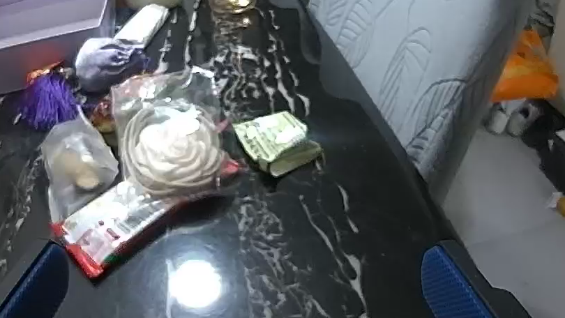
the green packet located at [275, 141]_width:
5.1 centimeters
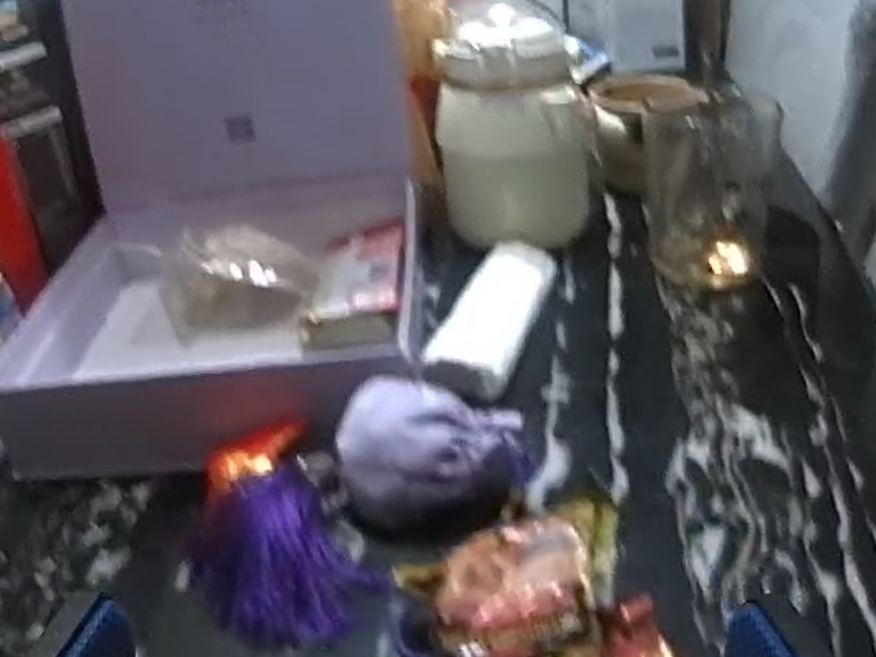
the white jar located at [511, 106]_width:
9.4 centimeters
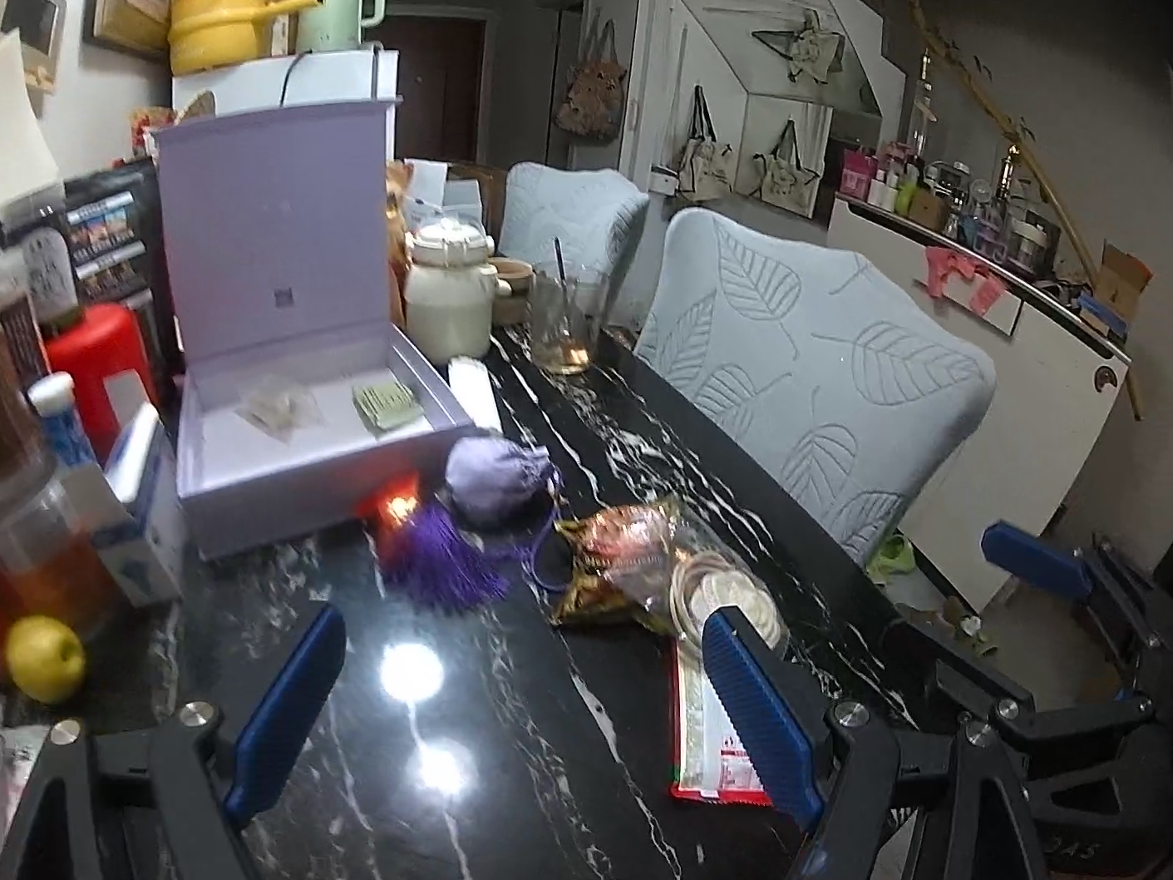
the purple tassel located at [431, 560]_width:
7.0 centimeters
